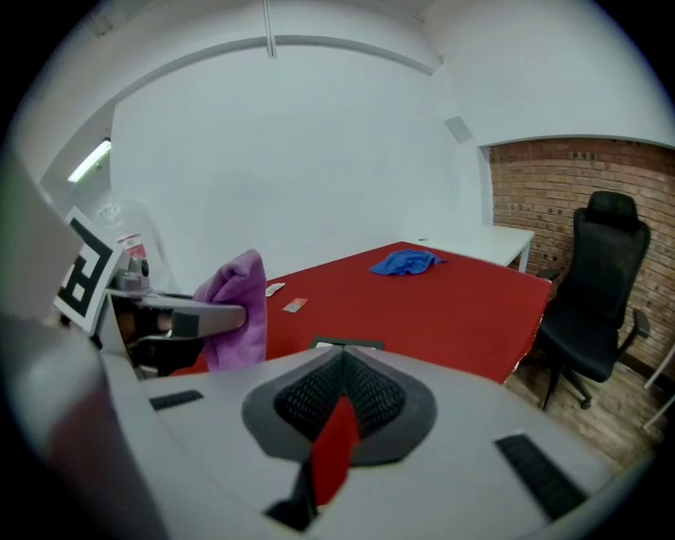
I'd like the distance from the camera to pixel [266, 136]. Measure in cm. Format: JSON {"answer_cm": 59.4}
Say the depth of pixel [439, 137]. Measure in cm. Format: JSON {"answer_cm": 89.1}
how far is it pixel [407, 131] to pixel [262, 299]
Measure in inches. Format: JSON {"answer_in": 49.0}
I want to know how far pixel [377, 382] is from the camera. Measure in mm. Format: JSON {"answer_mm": 72}
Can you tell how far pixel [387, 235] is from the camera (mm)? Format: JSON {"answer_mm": 946}
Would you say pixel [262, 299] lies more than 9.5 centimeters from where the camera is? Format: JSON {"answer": true}
